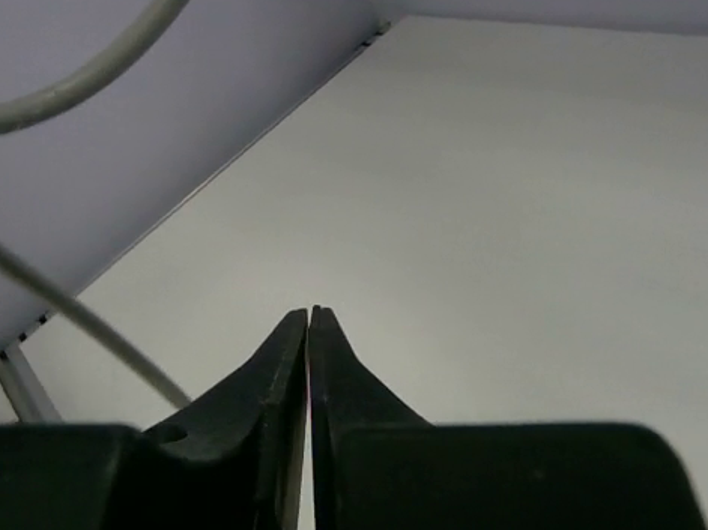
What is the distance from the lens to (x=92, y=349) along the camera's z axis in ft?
2.00

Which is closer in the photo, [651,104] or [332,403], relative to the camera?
[332,403]

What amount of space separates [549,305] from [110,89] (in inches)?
22.04

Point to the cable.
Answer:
[14, 265]

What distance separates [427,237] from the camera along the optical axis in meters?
0.54

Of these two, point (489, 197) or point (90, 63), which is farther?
point (90, 63)

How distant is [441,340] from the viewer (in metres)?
0.46

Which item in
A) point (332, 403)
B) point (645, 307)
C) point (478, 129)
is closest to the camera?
point (332, 403)

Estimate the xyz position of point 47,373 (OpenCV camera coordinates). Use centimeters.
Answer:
(-32.1, 11.3, 61.0)

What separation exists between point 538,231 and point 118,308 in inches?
17.49

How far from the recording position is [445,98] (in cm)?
68.9

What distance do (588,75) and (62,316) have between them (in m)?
0.63

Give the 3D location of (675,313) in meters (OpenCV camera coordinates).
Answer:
(0.218, 0.032, 0.410)

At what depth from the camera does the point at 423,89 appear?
0.72 metres

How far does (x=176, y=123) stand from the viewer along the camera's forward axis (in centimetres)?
76.6

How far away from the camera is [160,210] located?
790mm

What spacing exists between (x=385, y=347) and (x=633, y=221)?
220 mm

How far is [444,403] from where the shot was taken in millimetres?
425
